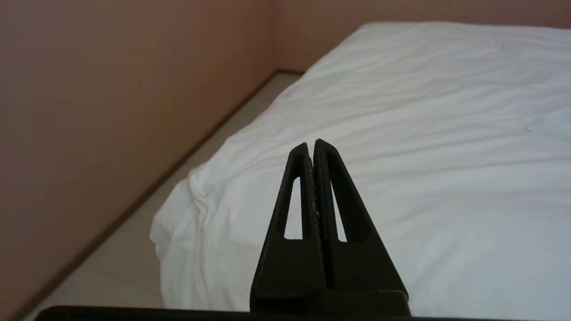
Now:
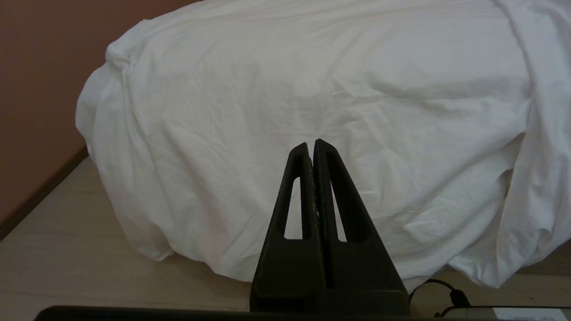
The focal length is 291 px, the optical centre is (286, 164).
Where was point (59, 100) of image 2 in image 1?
[139, 142]
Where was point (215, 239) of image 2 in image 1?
out of view
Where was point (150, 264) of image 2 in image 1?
out of view
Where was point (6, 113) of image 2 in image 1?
[95, 159]
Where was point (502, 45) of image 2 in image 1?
out of view
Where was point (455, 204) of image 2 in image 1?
out of view
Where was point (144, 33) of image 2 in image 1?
[225, 170]
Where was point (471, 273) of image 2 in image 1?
out of view
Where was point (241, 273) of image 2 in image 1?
out of view
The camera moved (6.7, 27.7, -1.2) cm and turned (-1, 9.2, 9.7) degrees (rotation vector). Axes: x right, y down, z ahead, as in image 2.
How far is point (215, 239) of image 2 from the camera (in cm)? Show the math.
In image 1: out of view, so can't triangulate
Depth: about 48.2 cm
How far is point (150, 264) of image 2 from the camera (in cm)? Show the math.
In image 1: out of view, so can't triangulate
Depth: about 85.4 cm
